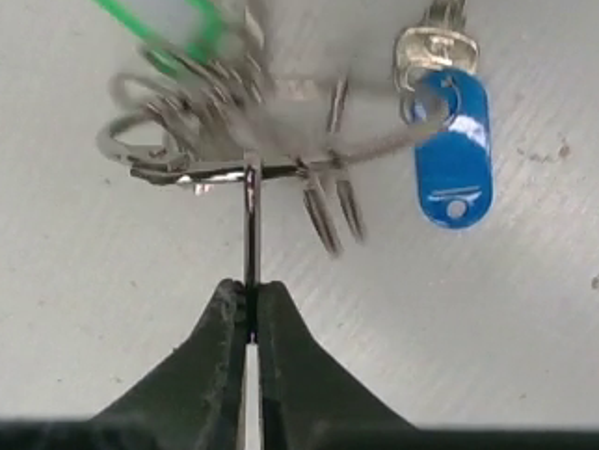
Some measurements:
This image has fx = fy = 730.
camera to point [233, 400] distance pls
8.8 centimetres
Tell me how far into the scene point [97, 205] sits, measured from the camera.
23.8 centimetres
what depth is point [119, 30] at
22.4 centimetres
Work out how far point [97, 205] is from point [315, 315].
8.1 centimetres
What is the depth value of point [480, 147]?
21.7 centimetres
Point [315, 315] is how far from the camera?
24.0 centimetres
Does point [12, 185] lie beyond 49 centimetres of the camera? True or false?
false
